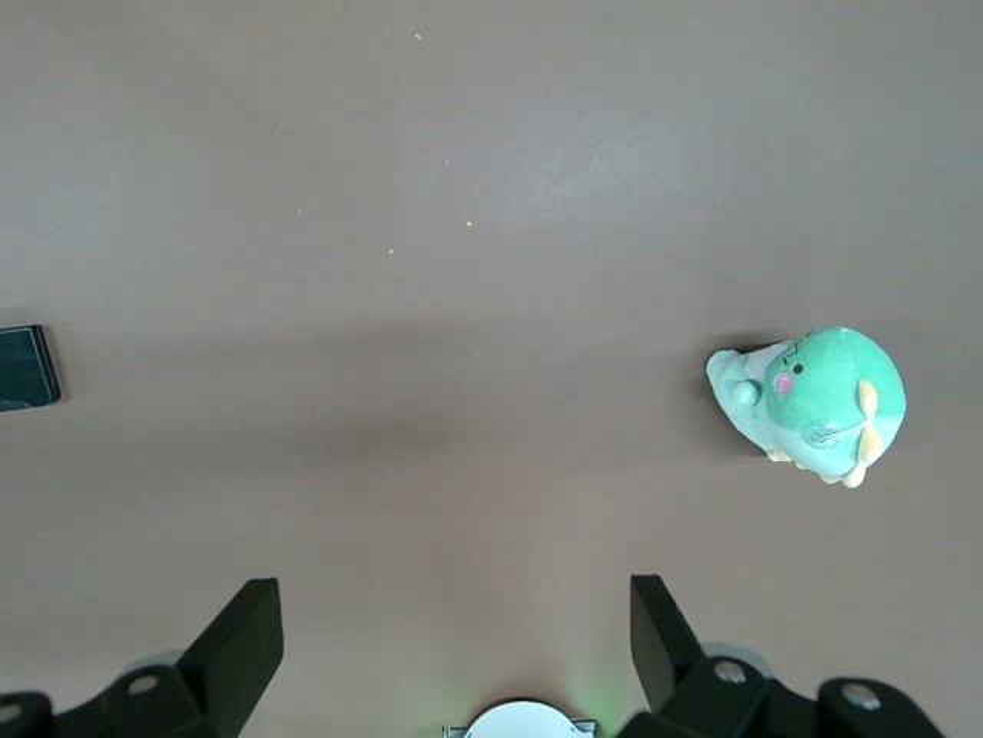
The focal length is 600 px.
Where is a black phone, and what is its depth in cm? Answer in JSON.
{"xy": [28, 383], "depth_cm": 60.8}
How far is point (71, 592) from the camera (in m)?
0.680
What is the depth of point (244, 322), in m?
0.614
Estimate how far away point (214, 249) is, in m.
0.597
